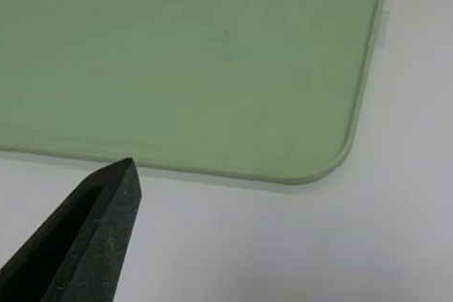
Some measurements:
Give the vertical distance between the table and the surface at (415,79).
0 in
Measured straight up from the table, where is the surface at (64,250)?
9 in
